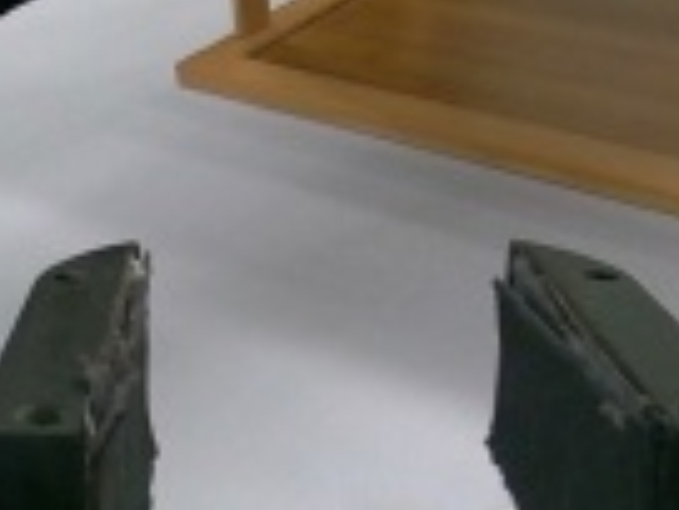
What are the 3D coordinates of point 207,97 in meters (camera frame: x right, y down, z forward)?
(-0.057, -0.067, 0.462)

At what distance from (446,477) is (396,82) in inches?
8.45

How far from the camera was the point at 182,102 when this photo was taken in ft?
1.511

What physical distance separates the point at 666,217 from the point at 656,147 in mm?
39

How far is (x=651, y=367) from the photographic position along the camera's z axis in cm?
8.4

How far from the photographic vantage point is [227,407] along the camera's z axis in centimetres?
30.3

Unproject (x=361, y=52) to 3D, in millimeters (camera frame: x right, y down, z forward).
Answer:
(9, -88, 478)

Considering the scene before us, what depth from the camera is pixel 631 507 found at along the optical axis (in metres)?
0.079

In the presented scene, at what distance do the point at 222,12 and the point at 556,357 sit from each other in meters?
0.471

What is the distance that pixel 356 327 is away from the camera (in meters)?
0.329

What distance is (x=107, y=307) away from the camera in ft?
0.299

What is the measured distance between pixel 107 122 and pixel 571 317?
1.250 ft

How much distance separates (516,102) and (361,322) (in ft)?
0.467

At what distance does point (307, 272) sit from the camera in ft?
1.158

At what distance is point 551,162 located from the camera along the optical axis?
1.270 feet

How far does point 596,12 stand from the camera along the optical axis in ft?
1.626

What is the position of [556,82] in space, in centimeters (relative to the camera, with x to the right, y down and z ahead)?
(8.5, -6.8, 44.2)
